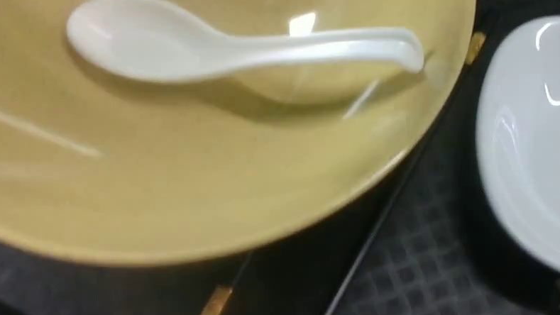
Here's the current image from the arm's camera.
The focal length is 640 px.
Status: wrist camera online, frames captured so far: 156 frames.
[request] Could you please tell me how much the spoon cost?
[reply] Sorry, I can't tell its price.
[request] Determine whether pixel column 414, row 269 or pixel column 118, row 238 is closer to the camera.
[reply] pixel column 118, row 238
[request] Tell me the distance from the camera to the spot at pixel column 348, row 262.
[reply] around 27.9 centimetres
[request] Estimate the camera's range to pixel column 551, row 24.
[reply] around 28.7 centimetres
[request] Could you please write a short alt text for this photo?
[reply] A white spoon rests in a shiny yellow dish, with part of a white dish to the right on a dark surface.
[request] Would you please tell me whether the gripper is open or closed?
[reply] I'm sorry, I can't tell, because the gripper isn't clearly visible in this photo.
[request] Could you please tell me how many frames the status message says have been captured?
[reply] The status message says 156 frames have been captured so far.
